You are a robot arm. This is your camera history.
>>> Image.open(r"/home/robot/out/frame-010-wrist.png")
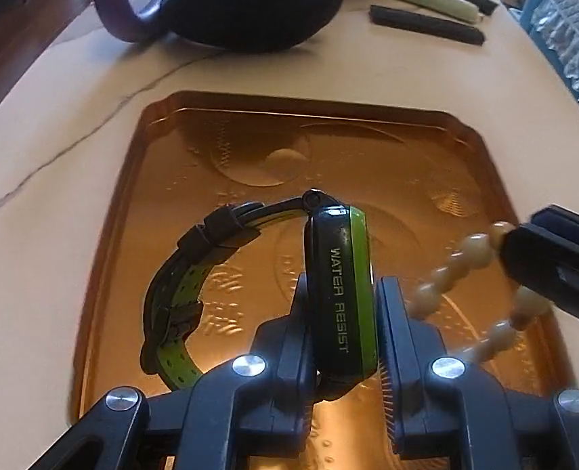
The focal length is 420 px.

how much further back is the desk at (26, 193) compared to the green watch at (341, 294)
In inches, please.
6
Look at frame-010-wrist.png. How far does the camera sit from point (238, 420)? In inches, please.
3
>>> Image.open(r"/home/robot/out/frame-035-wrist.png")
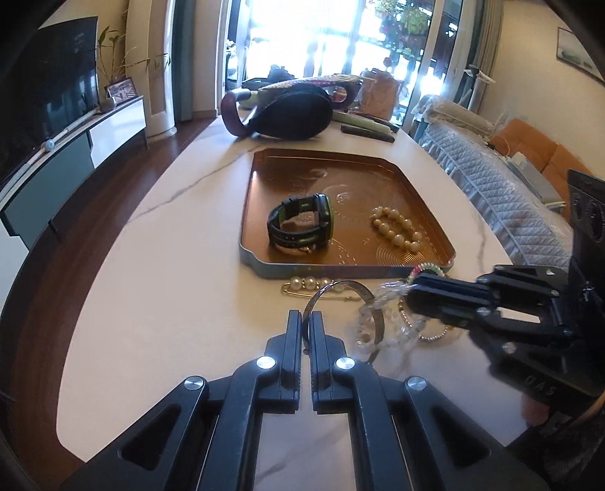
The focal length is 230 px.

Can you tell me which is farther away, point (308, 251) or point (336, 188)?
point (336, 188)
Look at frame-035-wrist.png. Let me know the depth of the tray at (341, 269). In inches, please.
8
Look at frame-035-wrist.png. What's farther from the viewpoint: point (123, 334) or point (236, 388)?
point (123, 334)
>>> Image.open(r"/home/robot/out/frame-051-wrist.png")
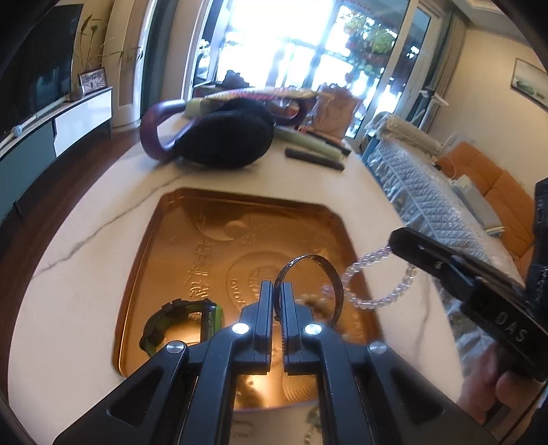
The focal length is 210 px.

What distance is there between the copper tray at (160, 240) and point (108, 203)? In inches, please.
5
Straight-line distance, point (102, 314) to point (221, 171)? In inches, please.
11
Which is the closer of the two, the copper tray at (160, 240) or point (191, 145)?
copper tray at (160, 240)
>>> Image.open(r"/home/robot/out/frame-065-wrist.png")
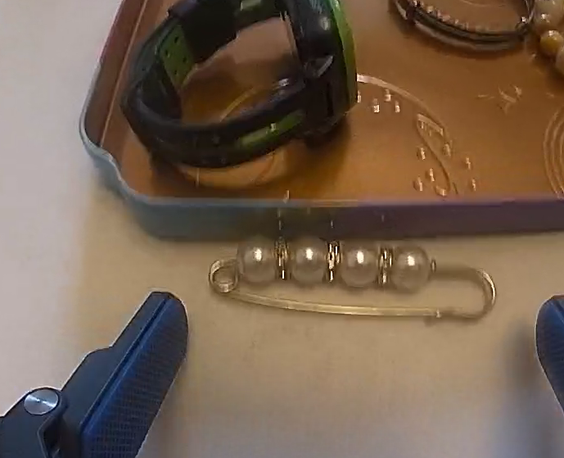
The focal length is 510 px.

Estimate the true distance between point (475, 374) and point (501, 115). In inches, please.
3
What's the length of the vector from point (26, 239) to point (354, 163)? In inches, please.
4
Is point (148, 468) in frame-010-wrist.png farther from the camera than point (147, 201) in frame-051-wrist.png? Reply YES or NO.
NO.
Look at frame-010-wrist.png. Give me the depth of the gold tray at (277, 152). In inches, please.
11
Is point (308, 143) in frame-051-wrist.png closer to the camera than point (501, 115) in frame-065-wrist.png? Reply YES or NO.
NO.
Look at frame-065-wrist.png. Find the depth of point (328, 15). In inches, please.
5
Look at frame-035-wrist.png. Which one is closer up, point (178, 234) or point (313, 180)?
point (178, 234)
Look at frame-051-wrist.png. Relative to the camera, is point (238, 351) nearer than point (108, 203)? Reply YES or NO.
YES.
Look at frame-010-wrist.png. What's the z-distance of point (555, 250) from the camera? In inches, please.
4
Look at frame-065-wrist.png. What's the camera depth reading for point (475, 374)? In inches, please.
5
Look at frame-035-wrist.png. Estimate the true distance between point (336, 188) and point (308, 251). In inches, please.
5
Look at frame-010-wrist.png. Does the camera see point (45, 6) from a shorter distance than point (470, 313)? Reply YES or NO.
NO.
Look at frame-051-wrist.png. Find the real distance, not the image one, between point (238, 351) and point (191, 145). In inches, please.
11
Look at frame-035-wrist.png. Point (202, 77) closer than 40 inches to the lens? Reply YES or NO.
NO.
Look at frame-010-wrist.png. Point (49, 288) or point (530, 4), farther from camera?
point (530, 4)
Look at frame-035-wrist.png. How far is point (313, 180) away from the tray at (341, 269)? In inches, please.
7
